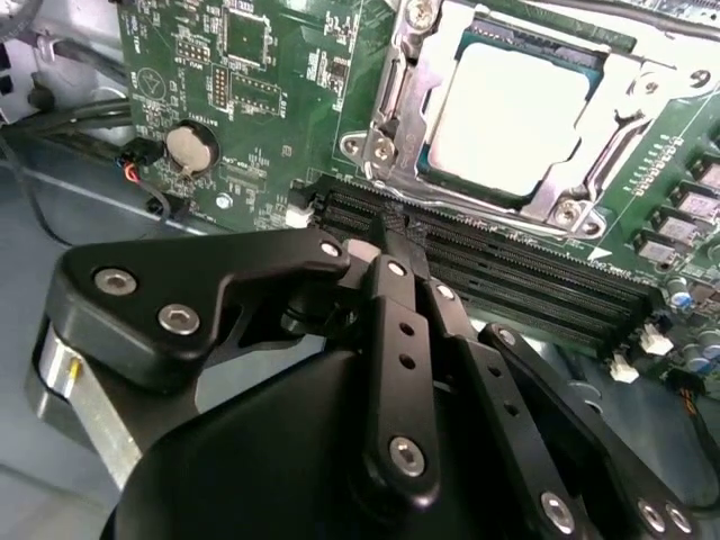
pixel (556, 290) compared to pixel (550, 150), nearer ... Pixel (550, 150)
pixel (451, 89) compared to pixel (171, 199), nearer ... Pixel (451, 89)
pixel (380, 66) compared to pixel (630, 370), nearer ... Pixel (380, 66)
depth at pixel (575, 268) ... 17 cm
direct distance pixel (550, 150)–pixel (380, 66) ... 6 cm
